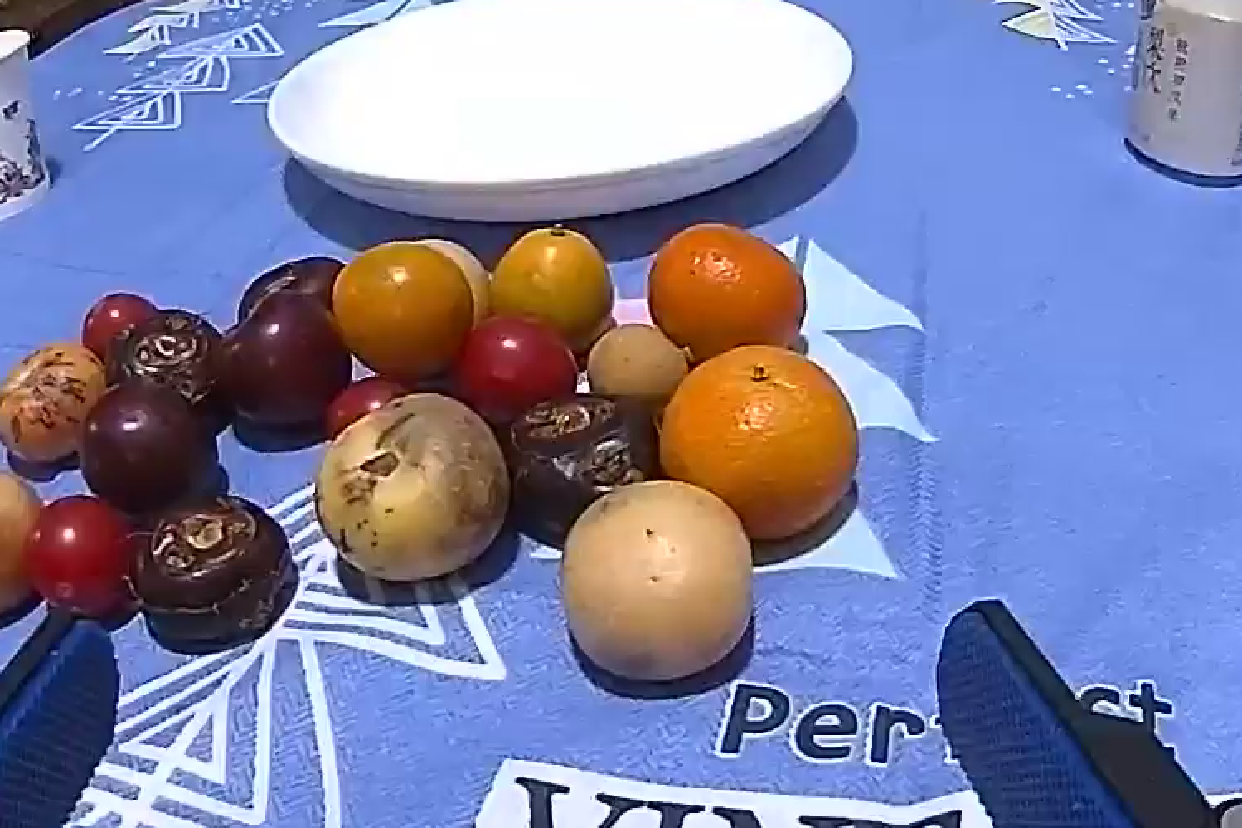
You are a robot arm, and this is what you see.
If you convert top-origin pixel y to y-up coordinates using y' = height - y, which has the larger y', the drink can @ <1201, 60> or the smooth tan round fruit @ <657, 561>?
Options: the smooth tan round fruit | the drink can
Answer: the drink can
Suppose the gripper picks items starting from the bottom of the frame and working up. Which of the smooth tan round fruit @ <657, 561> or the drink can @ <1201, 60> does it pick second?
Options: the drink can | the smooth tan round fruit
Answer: the drink can
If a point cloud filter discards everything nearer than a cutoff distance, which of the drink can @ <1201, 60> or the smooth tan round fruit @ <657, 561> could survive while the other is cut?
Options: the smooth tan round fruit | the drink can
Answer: the drink can
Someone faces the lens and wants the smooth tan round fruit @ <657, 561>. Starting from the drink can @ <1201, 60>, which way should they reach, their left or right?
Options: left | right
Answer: right
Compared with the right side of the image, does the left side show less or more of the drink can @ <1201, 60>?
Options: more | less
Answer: less
